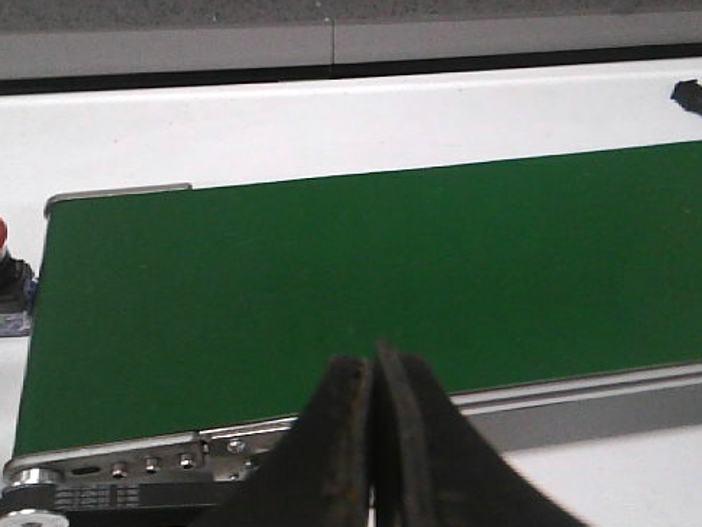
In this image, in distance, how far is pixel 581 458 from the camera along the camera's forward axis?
0.38 meters

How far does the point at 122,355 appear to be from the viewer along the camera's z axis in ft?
1.10

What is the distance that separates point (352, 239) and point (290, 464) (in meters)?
0.30

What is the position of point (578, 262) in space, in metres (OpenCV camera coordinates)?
(0.122, 0.000, 0.378)

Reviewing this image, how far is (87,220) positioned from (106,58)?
0.701ft

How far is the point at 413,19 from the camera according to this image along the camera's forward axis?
1.789ft

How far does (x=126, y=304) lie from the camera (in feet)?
1.16

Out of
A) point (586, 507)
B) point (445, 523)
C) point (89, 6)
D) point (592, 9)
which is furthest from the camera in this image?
point (592, 9)

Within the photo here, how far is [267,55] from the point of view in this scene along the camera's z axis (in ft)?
1.84

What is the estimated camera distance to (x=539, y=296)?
364mm

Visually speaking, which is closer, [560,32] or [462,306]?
[462,306]

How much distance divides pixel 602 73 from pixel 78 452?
498mm

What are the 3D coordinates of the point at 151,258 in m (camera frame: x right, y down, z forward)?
(-0.104, -0.003, 0.374)

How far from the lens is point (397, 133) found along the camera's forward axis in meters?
0.54

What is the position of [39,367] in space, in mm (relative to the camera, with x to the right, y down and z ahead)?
(-142, 47, 331)

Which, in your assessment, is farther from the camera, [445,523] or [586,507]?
[586,507]

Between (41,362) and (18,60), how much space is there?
1.005 ft

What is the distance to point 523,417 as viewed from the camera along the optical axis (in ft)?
1.16

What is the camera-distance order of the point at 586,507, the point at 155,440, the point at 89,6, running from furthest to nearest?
the point at 89,6, the point at 586,507, the point at 155,440

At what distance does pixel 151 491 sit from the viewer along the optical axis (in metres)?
0.31

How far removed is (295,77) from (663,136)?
295 mm

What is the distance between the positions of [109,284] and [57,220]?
55mm

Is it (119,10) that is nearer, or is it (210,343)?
(210,343)
